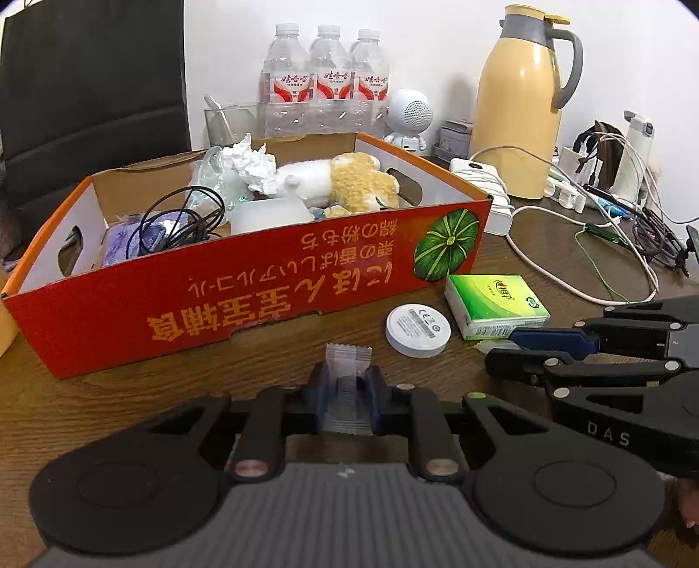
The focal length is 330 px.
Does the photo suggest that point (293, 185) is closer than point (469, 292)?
No

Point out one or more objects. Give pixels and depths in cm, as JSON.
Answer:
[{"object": "plush toy", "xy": [349, 181], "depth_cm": 29.0}, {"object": "worktop", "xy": [262, 358], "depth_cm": 18.1}, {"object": "green tissue pack", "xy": [496, 304], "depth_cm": 19.7}, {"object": "red cardboard box", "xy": [244, 301], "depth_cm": 17.6}, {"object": "white round disc", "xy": [418, 330], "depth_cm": 19.4}, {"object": "small white sachet", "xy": [348, 371], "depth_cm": 14.2}]

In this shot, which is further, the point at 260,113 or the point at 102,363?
the point at 260,113

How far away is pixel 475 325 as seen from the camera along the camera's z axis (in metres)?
0.19

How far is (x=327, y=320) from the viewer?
20.9cm

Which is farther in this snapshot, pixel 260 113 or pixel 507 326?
pixel 260 113

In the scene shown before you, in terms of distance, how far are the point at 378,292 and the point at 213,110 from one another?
0.37 meters

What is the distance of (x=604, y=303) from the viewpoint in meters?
0.24

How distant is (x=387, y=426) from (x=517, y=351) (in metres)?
0.10

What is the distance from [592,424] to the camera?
3.47 inches

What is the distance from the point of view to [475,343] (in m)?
0.20

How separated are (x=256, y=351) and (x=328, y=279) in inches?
2.39

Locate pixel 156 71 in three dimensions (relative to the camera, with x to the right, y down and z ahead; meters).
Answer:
(-0.204, -0.236, 0.243)

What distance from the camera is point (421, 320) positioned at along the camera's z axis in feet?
0.66

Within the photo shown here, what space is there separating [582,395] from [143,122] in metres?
0.42

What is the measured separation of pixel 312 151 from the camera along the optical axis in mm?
361

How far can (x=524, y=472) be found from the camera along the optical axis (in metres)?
0.05

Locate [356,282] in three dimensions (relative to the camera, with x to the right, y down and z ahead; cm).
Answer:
(0.5, -0.7, 20.6)
